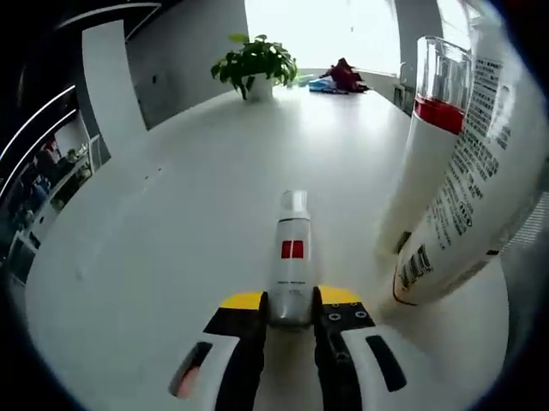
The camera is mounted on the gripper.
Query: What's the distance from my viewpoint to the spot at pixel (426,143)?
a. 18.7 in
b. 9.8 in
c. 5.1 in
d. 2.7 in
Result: d. 2.7 in
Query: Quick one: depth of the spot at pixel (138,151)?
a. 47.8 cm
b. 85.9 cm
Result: a. 47.8 cm
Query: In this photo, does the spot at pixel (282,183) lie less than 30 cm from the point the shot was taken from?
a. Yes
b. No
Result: a. Yes
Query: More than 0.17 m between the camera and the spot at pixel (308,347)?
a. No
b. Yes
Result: a. No
